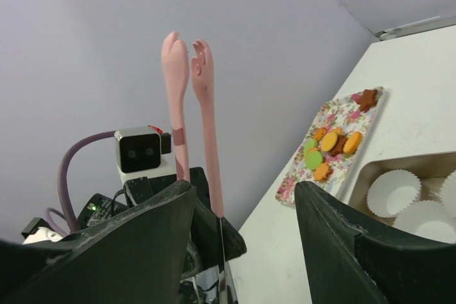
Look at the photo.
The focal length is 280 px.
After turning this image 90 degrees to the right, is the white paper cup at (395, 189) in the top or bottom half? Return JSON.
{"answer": "bottom"}
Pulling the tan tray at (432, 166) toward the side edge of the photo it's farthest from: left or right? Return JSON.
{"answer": "left"}
